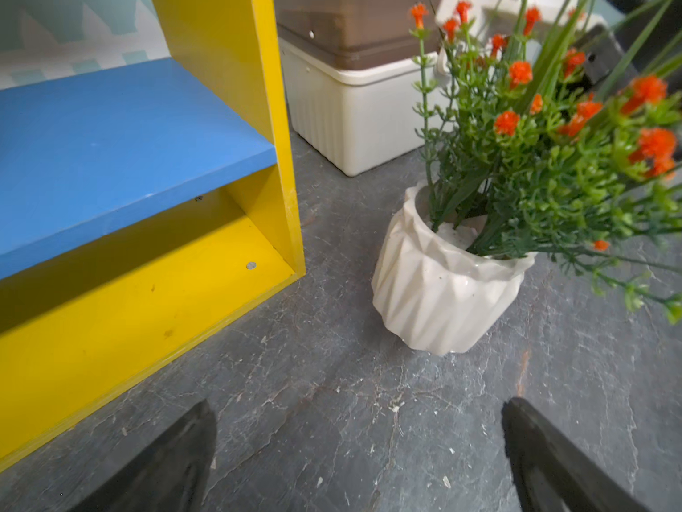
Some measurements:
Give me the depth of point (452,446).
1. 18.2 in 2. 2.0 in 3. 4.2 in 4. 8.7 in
4
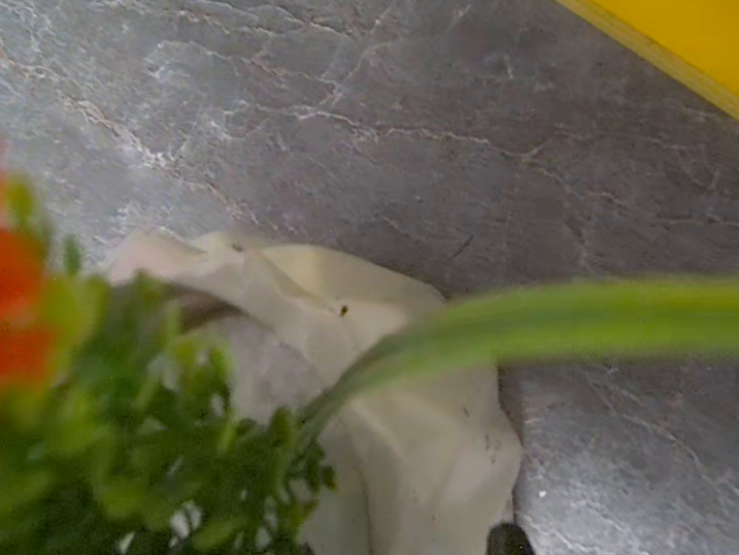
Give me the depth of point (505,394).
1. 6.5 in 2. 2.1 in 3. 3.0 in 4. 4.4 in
1
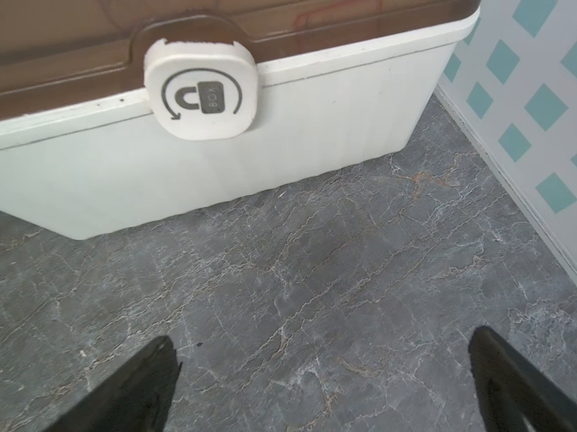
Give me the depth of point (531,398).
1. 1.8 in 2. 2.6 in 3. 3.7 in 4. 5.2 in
2
